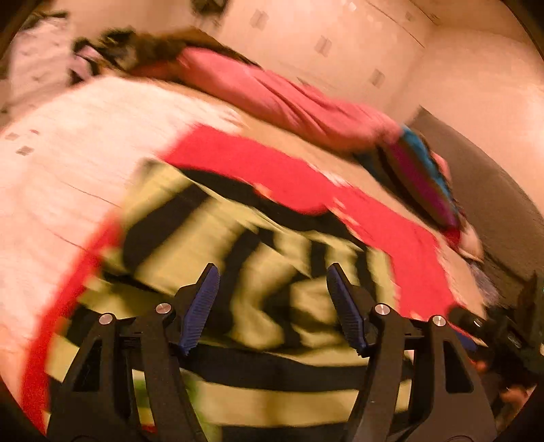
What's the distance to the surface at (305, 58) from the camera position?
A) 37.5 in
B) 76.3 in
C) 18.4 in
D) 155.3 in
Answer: B) 76.3 in
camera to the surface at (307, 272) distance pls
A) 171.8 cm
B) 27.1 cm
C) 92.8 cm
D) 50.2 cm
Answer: B) 27.1 cm
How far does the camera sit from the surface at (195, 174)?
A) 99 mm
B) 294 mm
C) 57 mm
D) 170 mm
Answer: B) 294 mm
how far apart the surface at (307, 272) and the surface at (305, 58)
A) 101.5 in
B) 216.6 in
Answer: A) 101.5 in
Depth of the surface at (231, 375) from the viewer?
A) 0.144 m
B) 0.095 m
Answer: A) 0.144 m
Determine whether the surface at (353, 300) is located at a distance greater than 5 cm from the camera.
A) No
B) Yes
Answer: B) Yes
